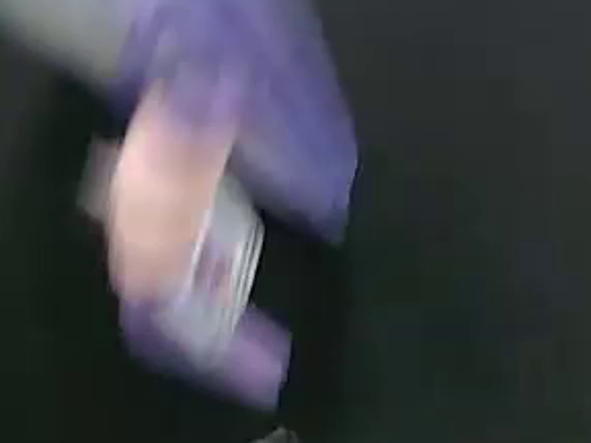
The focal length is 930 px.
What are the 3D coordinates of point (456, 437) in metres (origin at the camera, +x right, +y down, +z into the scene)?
(0.051, 0.069, 0.289)

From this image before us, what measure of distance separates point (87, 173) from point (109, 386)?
69 mm

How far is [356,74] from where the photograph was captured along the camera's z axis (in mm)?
336

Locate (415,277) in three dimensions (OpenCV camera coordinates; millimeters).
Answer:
(40, 19, 308)

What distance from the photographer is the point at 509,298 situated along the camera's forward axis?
12.26 inches

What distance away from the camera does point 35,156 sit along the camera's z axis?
302 millimetres

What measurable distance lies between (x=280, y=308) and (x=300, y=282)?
1.2cm

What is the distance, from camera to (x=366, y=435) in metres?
0.284

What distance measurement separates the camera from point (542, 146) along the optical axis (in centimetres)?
33.8

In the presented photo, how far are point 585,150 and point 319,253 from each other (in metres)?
0.112

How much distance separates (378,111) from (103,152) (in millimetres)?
95

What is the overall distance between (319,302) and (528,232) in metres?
0.081

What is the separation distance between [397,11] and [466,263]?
0.101 m

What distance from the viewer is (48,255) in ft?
0.949

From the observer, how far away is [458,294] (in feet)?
1.013

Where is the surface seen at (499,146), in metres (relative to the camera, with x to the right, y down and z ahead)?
(0.074, -0.027, 0.335)

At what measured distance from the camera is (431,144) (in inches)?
13.00

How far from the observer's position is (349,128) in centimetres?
32.7
